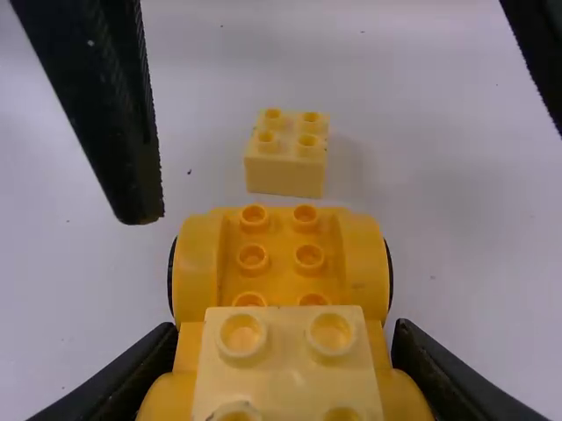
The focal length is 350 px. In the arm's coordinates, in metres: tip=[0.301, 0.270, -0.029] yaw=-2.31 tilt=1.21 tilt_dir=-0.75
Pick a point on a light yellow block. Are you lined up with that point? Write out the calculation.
Light yellow block: pixel (285, 172)
Going straight down, the gripper lands at: (284, 340)
Error right in the picture ≈ 0.000 m
Error up in the picture ≈ 0.068 m
Picture right, in the arm's axes = (cos(yaw), sin(yaw)) = (cos(-2.31), sin(-2.31)) = (-0.674, -0.739)
Picture up, in the arm's axes = (-sin(yaw), cos(yaw)) = (0.739, -0.674)
Move = error right · picture right + error up · picture up = 0.000 · (-0.674, -0.739) + 0.068 · (0.739, -0.674) = (0.050, -0.046) m
New position = tip + move = (0.301, 0.270) + (0.050, -0.046) = (0.351, 0.224) m
Distance to move = √(0.050² + (-0.046)²) = 0.068 m
Lined up (within 0.02 m)? 0.068 ≥ 0.02, so no
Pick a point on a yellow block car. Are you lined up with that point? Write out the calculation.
Yellow block car: pixel (281, 267)
Going straight down, the gripper lands at: (284, 340)
Error right in the picture ≈ -0.001 m
Error up in the picture ≈ 0.015 m
Picture right, in the arm's axes = (cos(yaw), sin(yaw)) = (cos(-2.31), sin(-2.31)) = (-0.674, -0.739)
Picture up, in the arm's axes = (-sin(yaw), cos(yaw)) = (0.739, -0.674)
Move = error right · picture right + error up · picture up = -0.001 · (-0.674, -0.739) + 0.015 · (0.739, -0.674) = (0.012, -0.009) m
New position = tip + move = (0.301, 0.270) + (0.012, -0.009) = (0.313, 0.261) m
Distance to move = √(0.012² + (-0.009)²) = 0.015 m
Lined up (within 0.02 m)? 0.015 < 0.02, so yes
